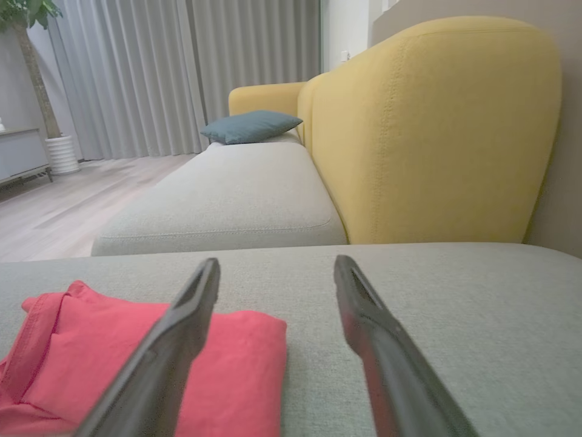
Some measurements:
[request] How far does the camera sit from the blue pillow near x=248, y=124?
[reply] 168.9 centimeters.
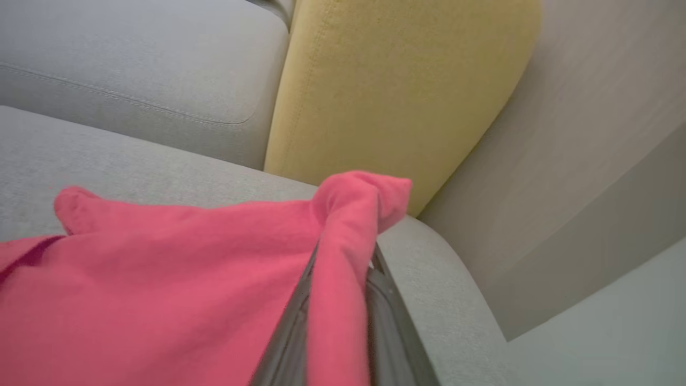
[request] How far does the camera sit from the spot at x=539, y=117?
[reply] 34.6 centimeters.
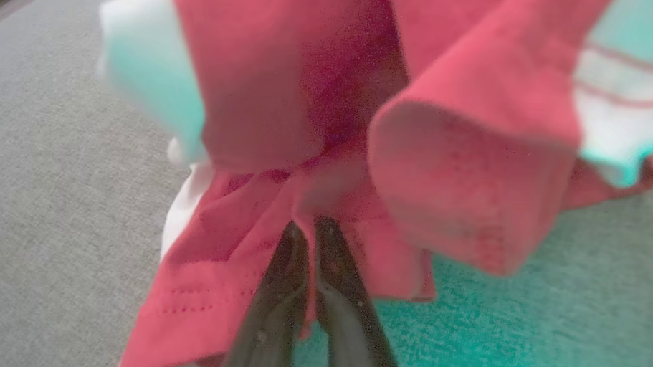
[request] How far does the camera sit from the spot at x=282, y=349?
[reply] 6.4 centimeters.
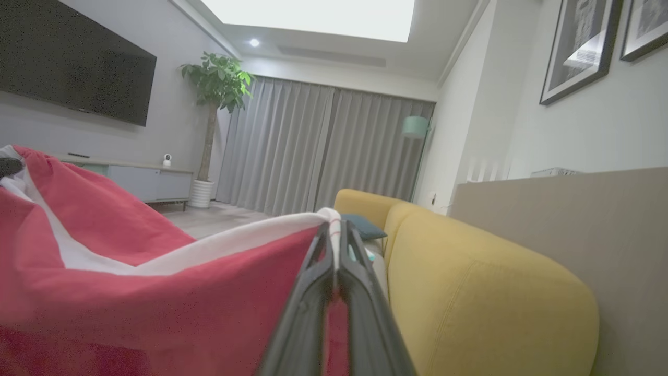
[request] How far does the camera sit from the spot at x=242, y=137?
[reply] 401.8 centimeters.
